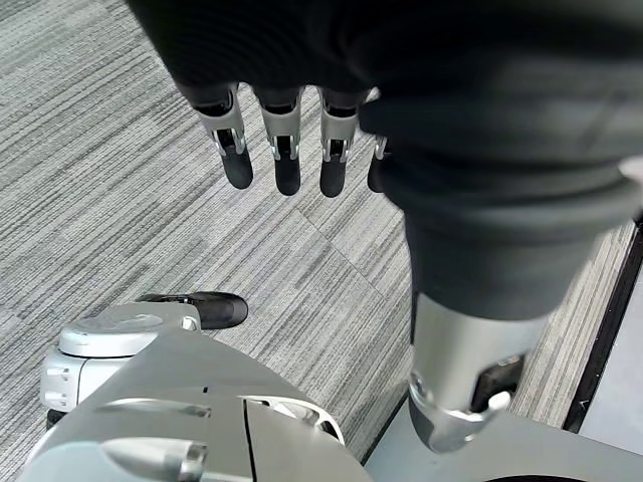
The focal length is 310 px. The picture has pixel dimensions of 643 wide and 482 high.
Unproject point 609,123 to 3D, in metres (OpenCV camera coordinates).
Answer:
(0.060, -0.029, 0.067)

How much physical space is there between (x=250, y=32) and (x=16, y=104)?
2.006 feet

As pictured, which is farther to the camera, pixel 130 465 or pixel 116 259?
pixel 116 259

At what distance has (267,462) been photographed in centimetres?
10.7

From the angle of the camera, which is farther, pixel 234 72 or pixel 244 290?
pixel 244 290

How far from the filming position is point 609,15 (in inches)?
2.07

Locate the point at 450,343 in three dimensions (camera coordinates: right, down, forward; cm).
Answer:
(4.7, 3.2, 11.9)

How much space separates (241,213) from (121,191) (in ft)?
0.625

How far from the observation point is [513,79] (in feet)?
0.207

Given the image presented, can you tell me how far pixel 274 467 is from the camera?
0.347 feet

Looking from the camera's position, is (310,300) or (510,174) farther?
(310,300)

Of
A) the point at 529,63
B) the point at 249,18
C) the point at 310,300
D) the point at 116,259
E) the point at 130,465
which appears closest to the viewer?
the point at 529,63

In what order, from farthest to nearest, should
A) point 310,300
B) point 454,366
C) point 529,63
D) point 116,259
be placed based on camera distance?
point 310,300, point 116,259, point 454,366, point 529,63

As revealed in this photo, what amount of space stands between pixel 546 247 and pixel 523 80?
0.144 feet

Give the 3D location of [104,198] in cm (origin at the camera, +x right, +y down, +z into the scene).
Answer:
(-35.4, -9.8, 50.1)

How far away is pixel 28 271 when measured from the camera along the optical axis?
455mm

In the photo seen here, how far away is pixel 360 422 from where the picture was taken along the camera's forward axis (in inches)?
24.73

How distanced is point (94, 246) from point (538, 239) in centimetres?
58.4

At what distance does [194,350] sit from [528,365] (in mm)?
906

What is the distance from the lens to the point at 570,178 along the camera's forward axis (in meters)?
0.075

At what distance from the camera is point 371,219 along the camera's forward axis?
691 mm

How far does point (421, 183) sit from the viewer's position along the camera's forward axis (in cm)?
8.8

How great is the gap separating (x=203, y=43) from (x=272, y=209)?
1.712 ft
